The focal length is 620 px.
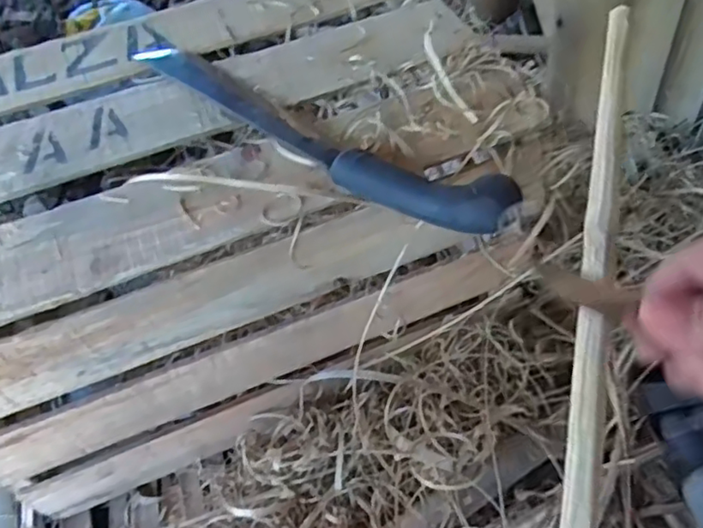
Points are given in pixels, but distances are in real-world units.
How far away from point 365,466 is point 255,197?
1.037ft

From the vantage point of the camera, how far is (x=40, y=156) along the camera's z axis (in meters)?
0.54

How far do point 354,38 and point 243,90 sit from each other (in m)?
0.12

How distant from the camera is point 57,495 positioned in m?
0.65

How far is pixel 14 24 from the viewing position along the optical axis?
1.33 meters

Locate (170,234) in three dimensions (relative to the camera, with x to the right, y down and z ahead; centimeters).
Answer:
(-14.2, -2.3, 48.2)

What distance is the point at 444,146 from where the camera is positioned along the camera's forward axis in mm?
502

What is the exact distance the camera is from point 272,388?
2.267 feet

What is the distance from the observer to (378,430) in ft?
2.22

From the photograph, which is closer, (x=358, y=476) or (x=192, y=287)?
(x=192, y=287)

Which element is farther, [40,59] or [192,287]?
[40,59]

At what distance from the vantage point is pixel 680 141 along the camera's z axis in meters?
0.95

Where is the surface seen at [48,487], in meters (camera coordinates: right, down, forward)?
(-0.314, 0.231, 0.637)

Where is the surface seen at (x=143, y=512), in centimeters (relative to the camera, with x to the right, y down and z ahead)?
(-24.8, 29.6, 73.2)

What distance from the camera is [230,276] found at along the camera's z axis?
49.5 centimetres

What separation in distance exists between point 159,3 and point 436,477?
1177 millimetres

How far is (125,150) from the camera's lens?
21.10 inches

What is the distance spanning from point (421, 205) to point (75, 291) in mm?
264

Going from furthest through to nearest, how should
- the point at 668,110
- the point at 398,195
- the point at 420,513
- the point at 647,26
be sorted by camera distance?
the point at 668,110 > the point at 647,26 > the point at 420,513 > the point at 398,195

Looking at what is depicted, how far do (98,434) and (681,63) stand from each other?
0.89m

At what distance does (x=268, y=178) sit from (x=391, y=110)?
0.12m

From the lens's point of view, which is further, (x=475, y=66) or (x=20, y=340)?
(x=475, y=66)

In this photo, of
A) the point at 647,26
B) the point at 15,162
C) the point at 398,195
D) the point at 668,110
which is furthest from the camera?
the point at 668,110
